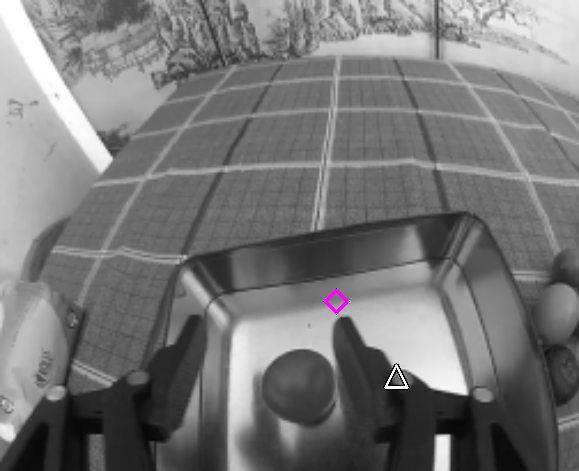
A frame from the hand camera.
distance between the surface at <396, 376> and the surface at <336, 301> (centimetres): 10.1
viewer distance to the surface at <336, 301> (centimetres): 17.7
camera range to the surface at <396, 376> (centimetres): 7.6
